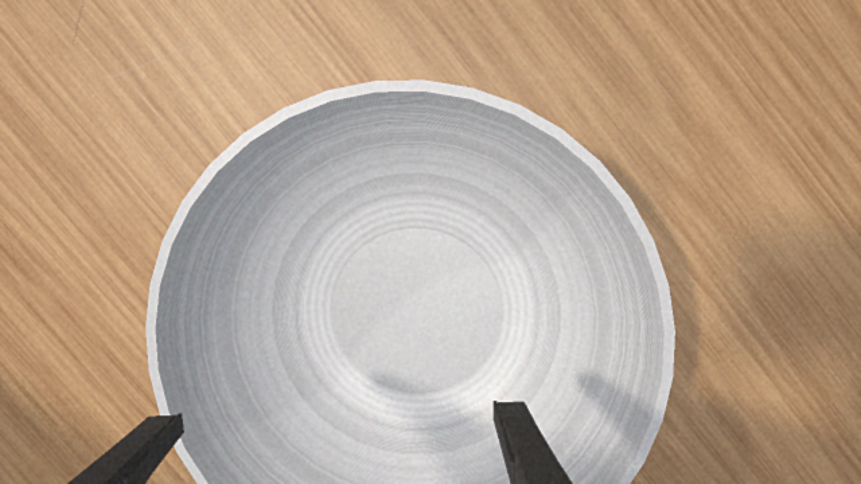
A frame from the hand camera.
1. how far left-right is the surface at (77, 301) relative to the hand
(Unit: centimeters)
Roughly 11.4 centimeters left.
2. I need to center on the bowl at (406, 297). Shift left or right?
I'd say right.
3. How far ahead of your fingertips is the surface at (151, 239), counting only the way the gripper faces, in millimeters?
That'd be 94 millimeters.
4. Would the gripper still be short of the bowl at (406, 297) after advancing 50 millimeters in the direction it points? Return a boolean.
True
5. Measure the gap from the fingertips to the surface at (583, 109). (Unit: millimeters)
The fingertips are 136 millimeters from the surface at (583, 109).
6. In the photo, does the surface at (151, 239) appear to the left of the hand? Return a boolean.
True
